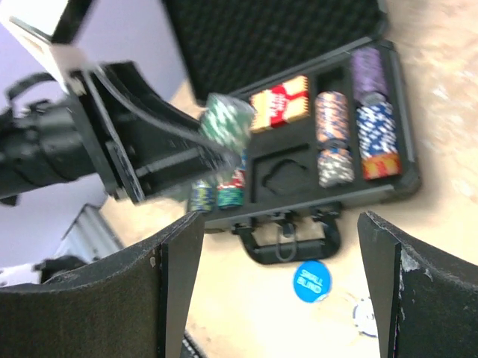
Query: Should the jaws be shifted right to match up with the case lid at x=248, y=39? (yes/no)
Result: No.
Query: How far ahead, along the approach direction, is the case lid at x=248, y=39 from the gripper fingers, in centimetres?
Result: 42.1 centimetres.
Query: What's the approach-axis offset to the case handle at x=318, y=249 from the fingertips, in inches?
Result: 4.0 inches.
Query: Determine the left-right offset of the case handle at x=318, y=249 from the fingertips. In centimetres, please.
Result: Right by 4.4 centimetres.
